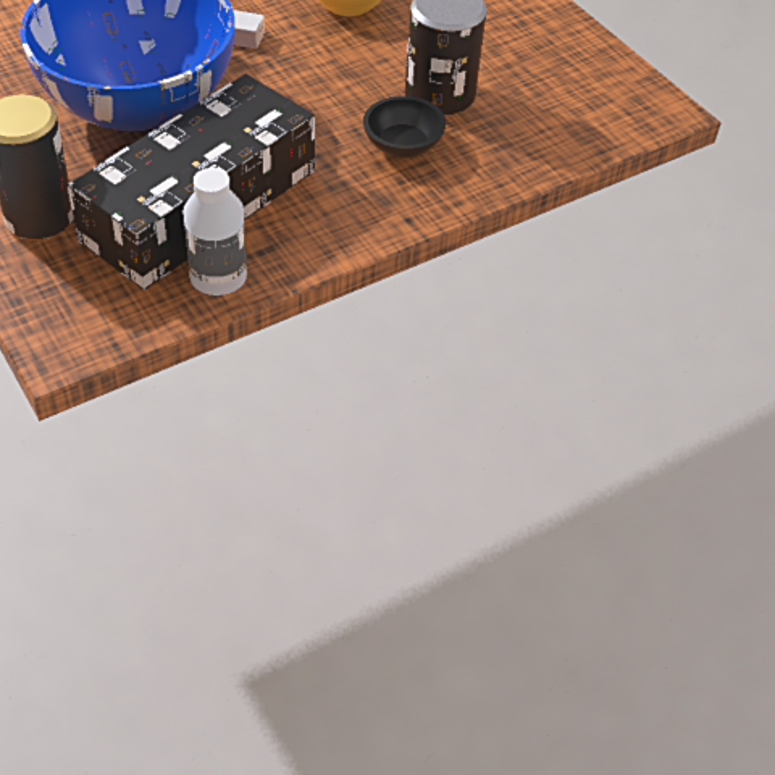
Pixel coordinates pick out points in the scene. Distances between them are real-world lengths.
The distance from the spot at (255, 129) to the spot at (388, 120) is 16.8 centimetres.
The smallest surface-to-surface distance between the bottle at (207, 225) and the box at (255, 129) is 0.8 centimetres.
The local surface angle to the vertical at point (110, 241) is 0°.
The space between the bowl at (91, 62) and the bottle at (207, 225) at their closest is 13.3 centimetres.
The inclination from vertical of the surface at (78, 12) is 20°.
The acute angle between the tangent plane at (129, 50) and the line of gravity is 48°.
